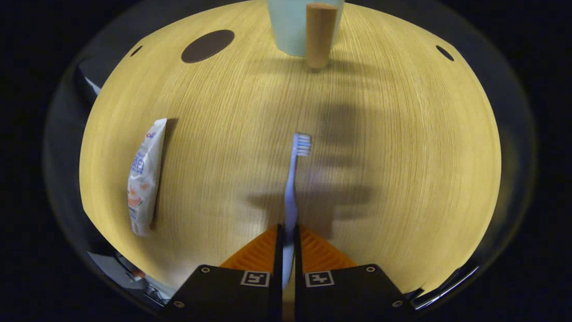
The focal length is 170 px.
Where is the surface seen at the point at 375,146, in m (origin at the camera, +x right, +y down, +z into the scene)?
(0.086, -0.015, 0.142)

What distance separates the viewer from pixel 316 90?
0.503ft

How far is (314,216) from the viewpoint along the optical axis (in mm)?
137

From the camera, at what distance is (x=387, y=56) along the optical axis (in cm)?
15.3

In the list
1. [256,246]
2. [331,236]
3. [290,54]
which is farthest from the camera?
[290,54]

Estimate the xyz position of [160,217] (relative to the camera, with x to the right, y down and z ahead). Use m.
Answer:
(-0.153, 0.078, 0.146)

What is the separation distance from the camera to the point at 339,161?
142 millimetres

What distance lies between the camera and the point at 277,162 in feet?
0.48

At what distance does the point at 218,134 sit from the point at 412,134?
0.679 feet

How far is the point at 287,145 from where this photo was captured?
0.15 m

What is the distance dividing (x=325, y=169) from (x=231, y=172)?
0.09 meters

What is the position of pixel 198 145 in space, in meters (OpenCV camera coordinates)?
(-0.090, -0.018, 0.152)

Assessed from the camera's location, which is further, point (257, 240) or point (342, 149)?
point (342, 149)

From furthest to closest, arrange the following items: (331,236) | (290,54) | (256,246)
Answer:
(290,54)
(331,236)
(256,246)

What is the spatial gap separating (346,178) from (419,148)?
0.10 meters

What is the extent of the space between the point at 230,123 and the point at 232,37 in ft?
0.56

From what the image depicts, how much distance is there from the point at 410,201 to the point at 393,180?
35 millimetres

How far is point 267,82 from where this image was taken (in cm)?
15.7

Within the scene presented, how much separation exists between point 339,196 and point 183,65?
285 mm

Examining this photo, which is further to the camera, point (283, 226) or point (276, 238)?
point (283, 226)

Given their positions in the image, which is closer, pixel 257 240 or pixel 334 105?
pixel 257 240

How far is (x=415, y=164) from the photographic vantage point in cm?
13.6

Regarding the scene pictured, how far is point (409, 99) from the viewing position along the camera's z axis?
0.14m
